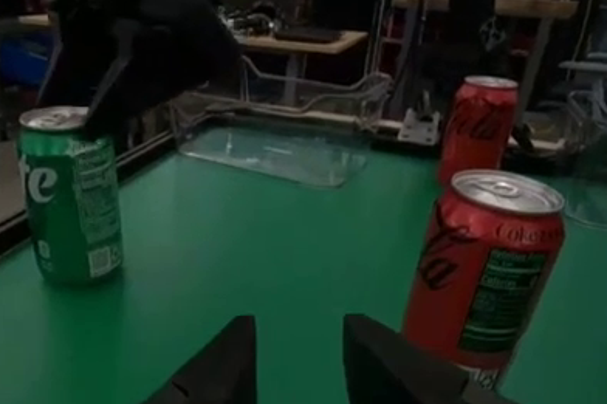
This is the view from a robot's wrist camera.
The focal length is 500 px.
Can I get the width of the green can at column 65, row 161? about 6.2 cm
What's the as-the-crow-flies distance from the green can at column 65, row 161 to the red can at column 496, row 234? about 26.2 cm
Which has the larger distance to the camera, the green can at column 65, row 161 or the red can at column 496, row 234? the green can
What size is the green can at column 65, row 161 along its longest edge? about 12.8 cm
